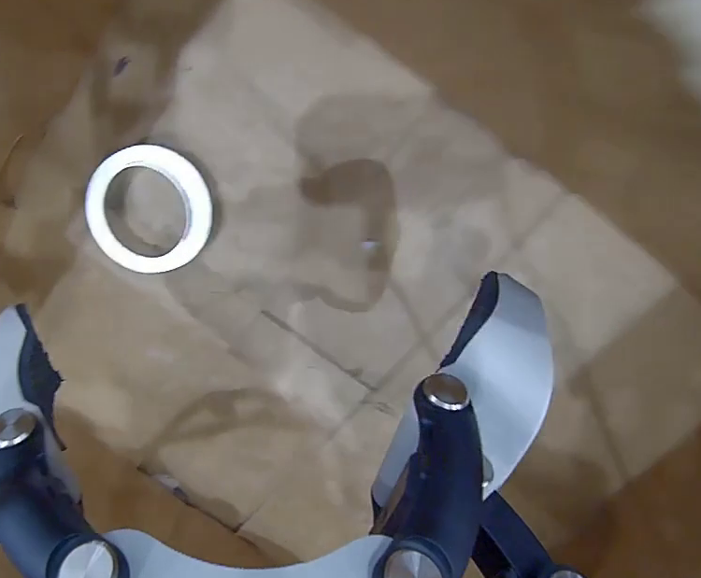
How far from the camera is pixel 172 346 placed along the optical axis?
0.192 meters

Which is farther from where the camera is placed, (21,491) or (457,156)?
(457,156)

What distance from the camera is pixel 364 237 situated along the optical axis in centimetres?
17.9

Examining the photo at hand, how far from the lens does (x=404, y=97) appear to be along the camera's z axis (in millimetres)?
163

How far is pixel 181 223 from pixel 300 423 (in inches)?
4.11

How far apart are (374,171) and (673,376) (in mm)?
153

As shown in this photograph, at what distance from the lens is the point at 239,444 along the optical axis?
20.9cm

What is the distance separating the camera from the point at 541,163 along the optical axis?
0.170 metres

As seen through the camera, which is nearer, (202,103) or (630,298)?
(202,103)

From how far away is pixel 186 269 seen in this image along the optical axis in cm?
18.0

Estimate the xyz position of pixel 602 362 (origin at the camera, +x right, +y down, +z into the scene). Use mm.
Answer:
(102, 31, 201)

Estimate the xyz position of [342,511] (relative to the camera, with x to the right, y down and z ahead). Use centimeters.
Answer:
(-0.6, 11.0, 22.4)

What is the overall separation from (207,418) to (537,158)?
0.577ft

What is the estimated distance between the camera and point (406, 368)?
0.652 ft

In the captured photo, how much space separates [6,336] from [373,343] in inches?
5.35

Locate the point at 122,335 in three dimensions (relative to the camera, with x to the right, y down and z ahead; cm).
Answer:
(-10.4, 2.2, 18.9)

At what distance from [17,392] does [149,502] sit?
15.4 centimetres

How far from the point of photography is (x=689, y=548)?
0.632 ft

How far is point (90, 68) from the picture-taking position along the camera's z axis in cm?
15.0

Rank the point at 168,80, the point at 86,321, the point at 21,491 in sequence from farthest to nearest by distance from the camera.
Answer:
1. the point at 86,321
2. the point at 168,80
3. the point at 21,491

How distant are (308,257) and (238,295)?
3.4 cm

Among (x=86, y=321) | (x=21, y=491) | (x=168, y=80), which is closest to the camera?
(x=21, y=491)

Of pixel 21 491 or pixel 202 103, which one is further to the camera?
pixel 202 103
